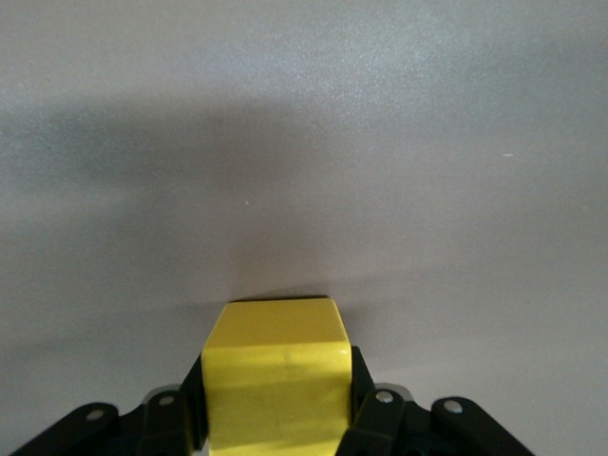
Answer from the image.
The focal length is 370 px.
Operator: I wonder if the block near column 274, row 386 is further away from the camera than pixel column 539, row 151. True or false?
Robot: False
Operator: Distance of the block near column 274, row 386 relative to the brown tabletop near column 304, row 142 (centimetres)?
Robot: Approx. 9.2 cm
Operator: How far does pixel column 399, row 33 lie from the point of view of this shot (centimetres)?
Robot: Approx. 14.0 cm
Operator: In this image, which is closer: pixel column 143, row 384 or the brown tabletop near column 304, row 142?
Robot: The brown tabletop near column 304, row 142
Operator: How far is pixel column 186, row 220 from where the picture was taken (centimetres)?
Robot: Approx. 15.7 cm
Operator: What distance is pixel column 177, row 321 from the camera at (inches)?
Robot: Approx. 6.7 in
